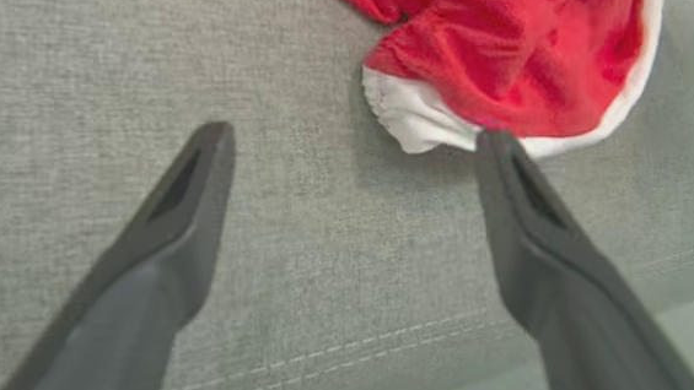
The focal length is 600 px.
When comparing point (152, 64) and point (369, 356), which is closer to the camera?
point (152, 64)

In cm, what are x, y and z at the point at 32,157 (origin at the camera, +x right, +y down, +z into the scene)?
(-7.5, -0.9, 13.9)

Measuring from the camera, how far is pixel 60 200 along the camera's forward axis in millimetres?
143

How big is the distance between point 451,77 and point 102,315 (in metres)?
0.113

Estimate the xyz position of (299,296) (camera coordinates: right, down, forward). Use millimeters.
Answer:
(-14, 29, 179)

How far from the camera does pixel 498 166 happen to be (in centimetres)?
9.4

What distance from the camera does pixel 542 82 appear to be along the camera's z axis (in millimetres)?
167

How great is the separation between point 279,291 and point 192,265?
93 millimetres

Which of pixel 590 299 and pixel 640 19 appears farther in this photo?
pixel 640 19

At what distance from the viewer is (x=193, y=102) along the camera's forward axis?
161mm

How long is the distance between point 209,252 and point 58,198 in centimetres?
7.2

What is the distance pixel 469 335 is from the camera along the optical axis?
21.8 cm

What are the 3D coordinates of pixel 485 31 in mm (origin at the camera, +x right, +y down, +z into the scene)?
(37, -44, 157)

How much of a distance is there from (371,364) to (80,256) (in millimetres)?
95

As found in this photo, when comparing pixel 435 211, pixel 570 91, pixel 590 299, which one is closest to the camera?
pixel 590 299

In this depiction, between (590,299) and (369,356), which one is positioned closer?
(590,299)

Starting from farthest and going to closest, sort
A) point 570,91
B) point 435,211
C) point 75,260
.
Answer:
point 435,211, point 570,91, point 75,260

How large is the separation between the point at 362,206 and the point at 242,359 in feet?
0.187

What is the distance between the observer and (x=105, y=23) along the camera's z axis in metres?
0.150

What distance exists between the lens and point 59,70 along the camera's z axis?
143mm

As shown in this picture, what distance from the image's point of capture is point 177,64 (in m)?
0.160

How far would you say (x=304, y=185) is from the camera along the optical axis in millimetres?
179

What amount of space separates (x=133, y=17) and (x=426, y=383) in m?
0.147
